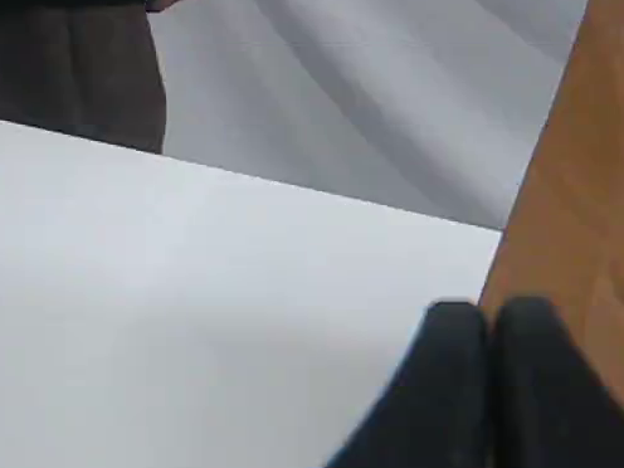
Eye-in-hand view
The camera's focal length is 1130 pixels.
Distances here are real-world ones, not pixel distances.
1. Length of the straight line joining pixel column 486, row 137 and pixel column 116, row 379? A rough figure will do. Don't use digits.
eighty-six centimetres
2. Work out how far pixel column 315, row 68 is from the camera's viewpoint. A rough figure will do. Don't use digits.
one hundred thirty-three centimetres
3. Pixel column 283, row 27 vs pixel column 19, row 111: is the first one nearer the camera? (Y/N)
N
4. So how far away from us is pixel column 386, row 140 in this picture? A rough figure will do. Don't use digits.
one hundred thirty-five centimetres
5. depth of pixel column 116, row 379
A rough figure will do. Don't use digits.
fifty-two centimetres
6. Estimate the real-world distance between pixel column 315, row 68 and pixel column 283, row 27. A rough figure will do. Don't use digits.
six centimetres
